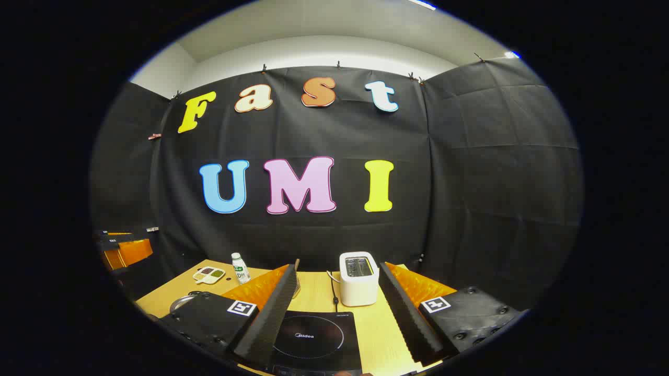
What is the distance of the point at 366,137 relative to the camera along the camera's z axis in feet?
2.765

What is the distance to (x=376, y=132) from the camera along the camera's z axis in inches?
33.26

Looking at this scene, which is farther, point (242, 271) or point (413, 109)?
point (413, 109)

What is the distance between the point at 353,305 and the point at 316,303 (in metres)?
0.144

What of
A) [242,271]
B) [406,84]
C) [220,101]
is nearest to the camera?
[242,271]

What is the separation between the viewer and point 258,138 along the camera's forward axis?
803 millimetres

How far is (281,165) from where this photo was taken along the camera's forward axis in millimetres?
825

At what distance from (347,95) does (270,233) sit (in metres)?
0.985

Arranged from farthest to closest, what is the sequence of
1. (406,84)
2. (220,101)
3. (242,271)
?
(406,84) → (220,101) → (242,271)

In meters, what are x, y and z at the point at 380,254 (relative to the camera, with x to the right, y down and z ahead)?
(0.276, 0.420, 0.911)

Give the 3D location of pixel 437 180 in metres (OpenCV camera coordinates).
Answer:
(0.614, -0.082, 0.866)

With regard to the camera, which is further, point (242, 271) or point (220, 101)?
point (220, 101)

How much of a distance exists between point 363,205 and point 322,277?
1.531ft

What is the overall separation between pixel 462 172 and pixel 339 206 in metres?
0.704

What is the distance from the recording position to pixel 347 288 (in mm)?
445

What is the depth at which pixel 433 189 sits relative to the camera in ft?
2.932

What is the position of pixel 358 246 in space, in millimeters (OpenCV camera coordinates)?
(134, 343, 894)

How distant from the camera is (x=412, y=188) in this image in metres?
0.890

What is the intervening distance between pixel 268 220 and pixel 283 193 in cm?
19.4

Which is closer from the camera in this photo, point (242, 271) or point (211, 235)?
point (242, 271)

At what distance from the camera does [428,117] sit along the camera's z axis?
2.825ft

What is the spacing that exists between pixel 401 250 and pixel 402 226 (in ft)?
0.598

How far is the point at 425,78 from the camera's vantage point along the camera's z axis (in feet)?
2.622
